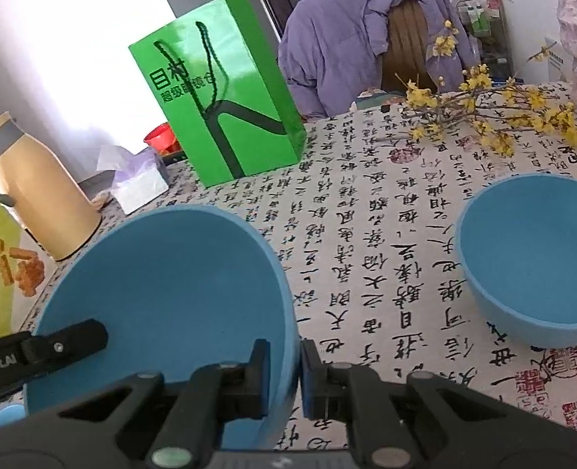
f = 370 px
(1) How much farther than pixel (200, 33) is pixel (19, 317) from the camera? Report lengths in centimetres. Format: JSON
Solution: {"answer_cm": 9.4}
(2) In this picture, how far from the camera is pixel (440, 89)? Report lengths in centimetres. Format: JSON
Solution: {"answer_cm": 99.6}
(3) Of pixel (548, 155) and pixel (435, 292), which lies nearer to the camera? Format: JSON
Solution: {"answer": "pixel (435, 292)"}
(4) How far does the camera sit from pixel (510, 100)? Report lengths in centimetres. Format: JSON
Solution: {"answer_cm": 39.6}
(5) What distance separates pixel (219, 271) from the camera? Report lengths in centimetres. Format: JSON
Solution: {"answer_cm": 18.4}
